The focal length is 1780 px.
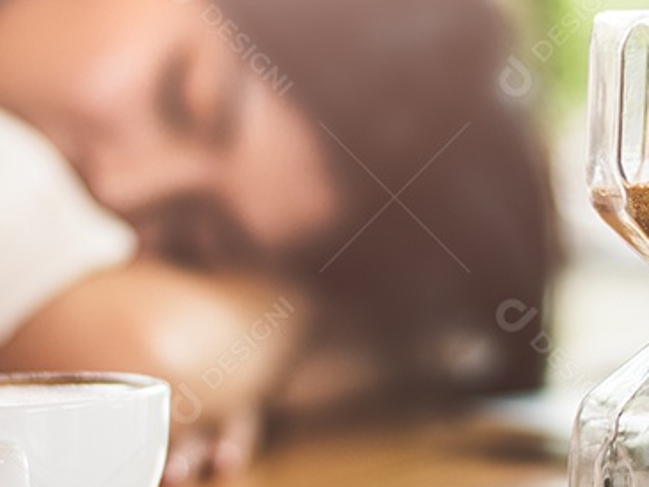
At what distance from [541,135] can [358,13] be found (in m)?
0.22

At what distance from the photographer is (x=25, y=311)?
3.83 feet

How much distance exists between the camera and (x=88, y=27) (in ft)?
4.62

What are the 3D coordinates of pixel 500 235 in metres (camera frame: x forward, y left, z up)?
(1.57, -0.16, 0.01)

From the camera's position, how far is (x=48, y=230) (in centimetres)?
117

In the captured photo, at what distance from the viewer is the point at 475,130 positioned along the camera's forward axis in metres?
1.59

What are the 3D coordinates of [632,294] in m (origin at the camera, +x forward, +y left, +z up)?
(2.09, -0.36, -0.06)

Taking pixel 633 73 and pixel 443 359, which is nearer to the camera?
pixel 633 73

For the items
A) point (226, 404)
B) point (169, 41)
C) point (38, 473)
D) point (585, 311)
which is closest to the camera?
point (38, 473)

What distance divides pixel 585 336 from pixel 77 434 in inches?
48.6

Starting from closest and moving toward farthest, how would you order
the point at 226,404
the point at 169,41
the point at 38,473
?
the point at 38,473 < the point at 226,404 < the point at 169,41

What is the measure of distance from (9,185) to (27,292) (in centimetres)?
7

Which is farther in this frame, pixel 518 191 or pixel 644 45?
pixel 518 191

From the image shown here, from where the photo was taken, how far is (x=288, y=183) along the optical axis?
1457 millimetres

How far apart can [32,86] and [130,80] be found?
8 centimetres

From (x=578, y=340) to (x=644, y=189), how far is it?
1.09m

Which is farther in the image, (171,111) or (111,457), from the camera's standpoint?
(171,111)

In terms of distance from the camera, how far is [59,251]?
1164 mm

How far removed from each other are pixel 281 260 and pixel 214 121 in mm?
144

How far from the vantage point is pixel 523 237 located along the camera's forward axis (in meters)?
1.57

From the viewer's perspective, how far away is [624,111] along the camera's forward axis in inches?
28.7

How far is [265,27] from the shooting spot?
5.03 ft

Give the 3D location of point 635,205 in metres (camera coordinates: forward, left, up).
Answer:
(0.73, -0.13, 0.02)
